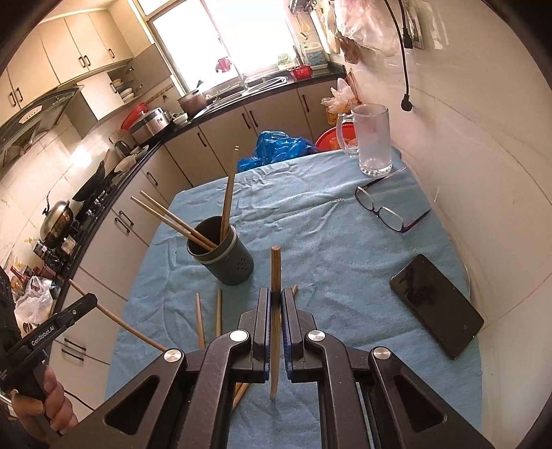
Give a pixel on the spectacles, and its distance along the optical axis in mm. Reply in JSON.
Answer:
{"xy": [388, 213], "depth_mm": 346}

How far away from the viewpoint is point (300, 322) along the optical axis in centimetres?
9.1

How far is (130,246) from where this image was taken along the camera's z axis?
104.8 cm

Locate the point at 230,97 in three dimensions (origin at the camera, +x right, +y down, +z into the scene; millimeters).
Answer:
(-330, -1116, 1396)

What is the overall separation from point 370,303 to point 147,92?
2.347 metres

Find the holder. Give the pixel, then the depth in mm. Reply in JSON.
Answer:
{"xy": [224, 257], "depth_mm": 314}

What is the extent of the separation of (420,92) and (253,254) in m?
0.601

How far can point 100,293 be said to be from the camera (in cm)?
78.7

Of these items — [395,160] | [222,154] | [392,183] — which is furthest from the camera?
[222,154]

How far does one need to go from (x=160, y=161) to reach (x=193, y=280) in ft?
4.472

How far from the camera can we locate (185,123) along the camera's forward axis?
1360 millimetres

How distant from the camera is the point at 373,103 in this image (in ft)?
2.485

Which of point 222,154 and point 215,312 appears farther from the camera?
point 222,154

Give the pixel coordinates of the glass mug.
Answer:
[374, 141]

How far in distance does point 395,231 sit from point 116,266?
1239 millimetres

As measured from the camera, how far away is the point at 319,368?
0.066 m

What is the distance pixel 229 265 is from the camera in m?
0.329

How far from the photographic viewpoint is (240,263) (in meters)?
0.344

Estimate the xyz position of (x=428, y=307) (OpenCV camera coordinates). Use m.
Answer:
(0.215, 0.095, 0.222)

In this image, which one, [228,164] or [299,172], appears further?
[228,164]
